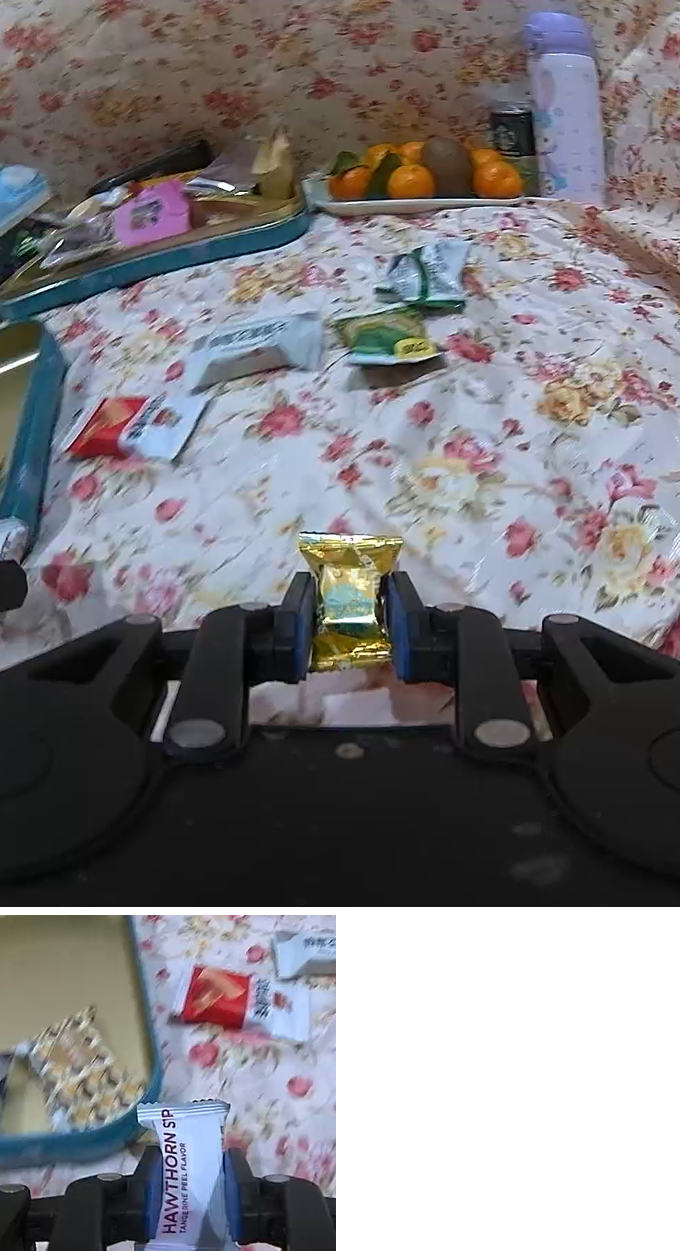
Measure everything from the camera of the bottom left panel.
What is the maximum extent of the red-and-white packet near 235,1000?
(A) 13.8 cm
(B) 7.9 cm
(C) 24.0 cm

B

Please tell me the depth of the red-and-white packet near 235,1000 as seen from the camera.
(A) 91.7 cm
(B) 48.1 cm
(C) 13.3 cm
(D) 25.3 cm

D

